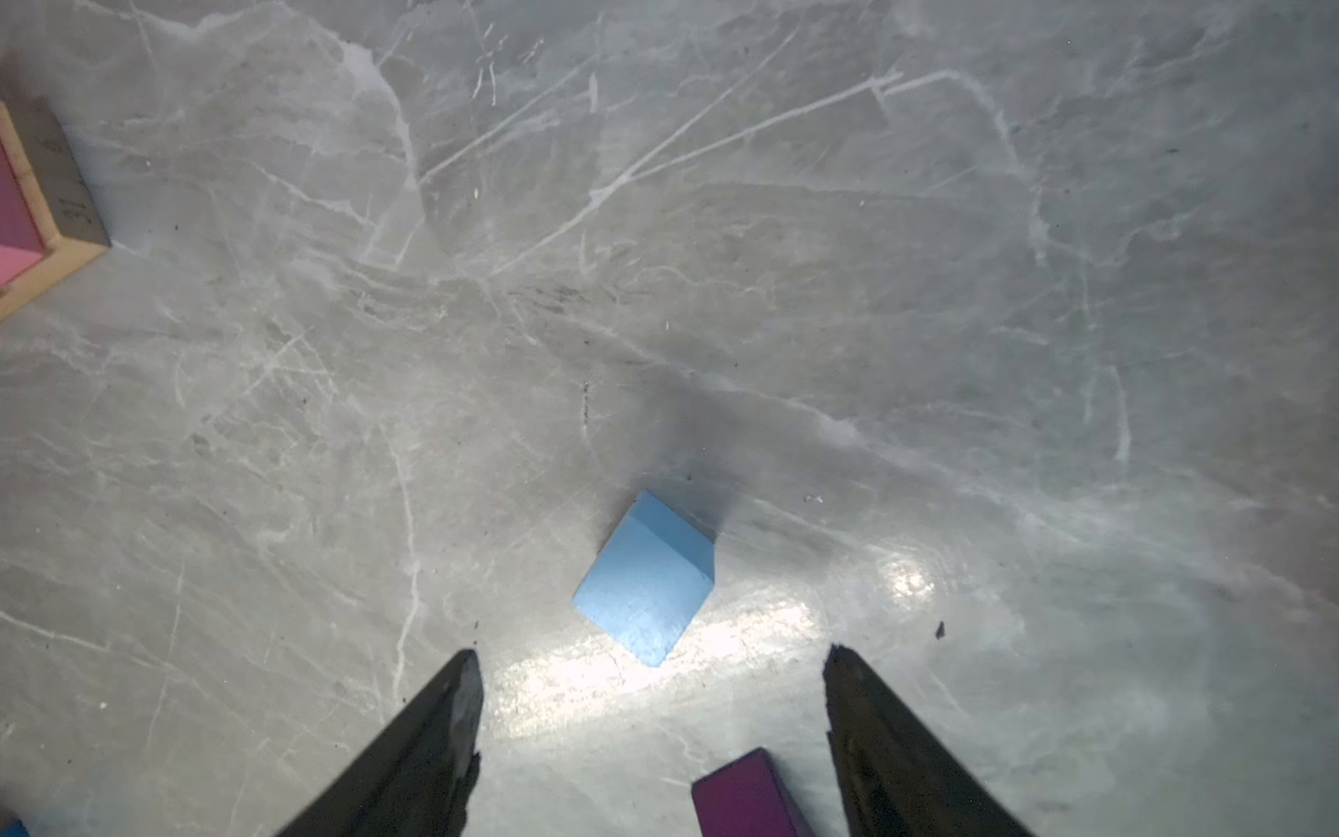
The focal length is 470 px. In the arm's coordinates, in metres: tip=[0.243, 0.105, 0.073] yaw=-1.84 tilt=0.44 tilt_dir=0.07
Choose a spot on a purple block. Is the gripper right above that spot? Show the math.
Purple block: at (741, 800)
Where the gripper would land: (667, 599)
Offset right in the picture ≈ 0.022 m
Offset up in the picture ≈ -0.071 m
Picture right, in the arm's axes = (cos(yaw), sin(yaw)) = (cos(-1.84), sin(-1.84)) = (-0.266, -0.964)
Picture up, in the arm's axes = (-sin(yaw), cos(yaw)) = (0.964, -0.266)
Move = offset right · picture right + offset up · picture up = 0.022 · (-0.266, -0.964) + (-0.071) · (0.964, -0.266) = (-0.074, -0.002) m
New position = tip + move = (0.243, 0.105) + (-0.074, -0.002) = (0.169, 0.103) m
Distance to move = √((-0.074)² + (-0.002)²) = 0.074 m
Lined up (within 0.02 m)? 0.074 ≥ 0.02, so no
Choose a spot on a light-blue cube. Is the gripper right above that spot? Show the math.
Light-blue cube: at (644, 591)
Where the gripper would land: (667, 599)
Offset right in the picture ≈ -0.007 m
Offset up in the picture ≈ 0.001 m
Picture right, in the arm's axes = (cos(yaw), sin(yaw)) = (cos(-1.84), sin(-1.84)) = (-0.266, -0.964)
Picture up, in the arm's axes = (-sin(yaw), cos(yaw)) = (0.964, -0.266)
Move = offset right · picture right + offset up · picture up = -0.007 · (-0.266, -0.964) + 0.001 · (0.964, -0.266) = (0.003, 0.006) m
New position = tip + move = (0.243, 0.105) + (0.003, 0.006) = (0.246, 0.111) m
Distance to move = √(0.003² + 0.006²) = 0.007 m
Lined up (within 0.02 m)? 0.007 < 0.02, so yes
